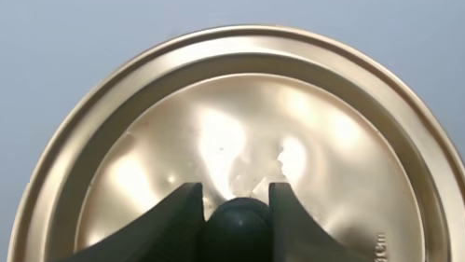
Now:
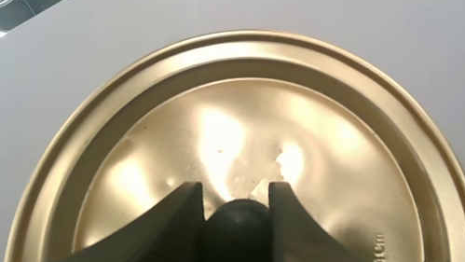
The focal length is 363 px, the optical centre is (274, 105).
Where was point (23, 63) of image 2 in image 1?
out of view
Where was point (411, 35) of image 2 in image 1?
out of view
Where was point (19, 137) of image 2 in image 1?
out of view
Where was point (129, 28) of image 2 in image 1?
out of view
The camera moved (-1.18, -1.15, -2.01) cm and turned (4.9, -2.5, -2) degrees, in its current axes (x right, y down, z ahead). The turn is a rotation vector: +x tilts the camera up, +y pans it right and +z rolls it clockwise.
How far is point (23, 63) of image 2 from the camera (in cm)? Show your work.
Same point in image 1: out of view, so can't triangulate
Depth by eye ≈ 23.6 cm
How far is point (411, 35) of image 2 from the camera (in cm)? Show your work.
Same point in image 1: out of view, so can't triangulate
Depth by eye ≈ 22.4 cm
